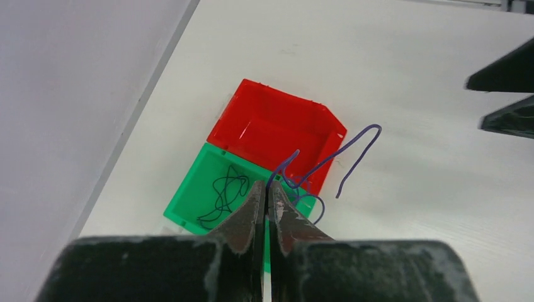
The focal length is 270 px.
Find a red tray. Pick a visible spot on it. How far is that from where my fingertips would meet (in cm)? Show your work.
Where the fingertips would meet: pixel (267, 186), depth ≈ 14.9 cm
Red tray: pixel (273, 123), depth ≈ 48.3 cm
Ahead = object depth - fingertip depth = 48.3 - 14.9 = 33.4 cm
Right of the fingertips ≈ 0.6 cm
Down from the fingertips ≈ -7.0 cm
Straight-line distance = √(ahead² + right² + down²) = √(33.4² + 0.6² + (-7.0)²) = 34.1 cm
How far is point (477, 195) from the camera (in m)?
0.40
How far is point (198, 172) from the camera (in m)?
0.40
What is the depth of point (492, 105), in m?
0.44
